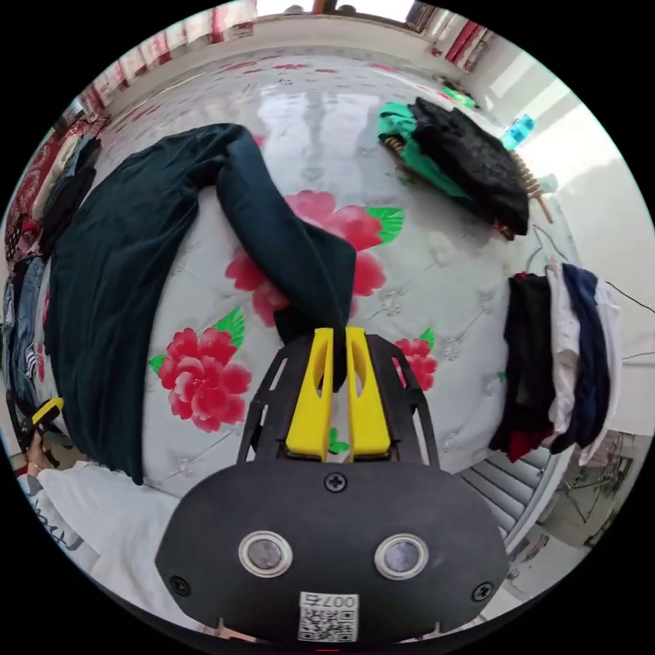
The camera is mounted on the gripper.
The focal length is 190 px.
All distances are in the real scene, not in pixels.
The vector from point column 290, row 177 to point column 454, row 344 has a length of 35.0 cm.
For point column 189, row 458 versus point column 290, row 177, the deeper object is point column 290, row 177.
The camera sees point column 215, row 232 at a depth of 21.5 cm.
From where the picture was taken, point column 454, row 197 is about 25.1 cm away.
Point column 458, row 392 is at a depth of 24.0 cm.
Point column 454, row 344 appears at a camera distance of 24.3 cm.
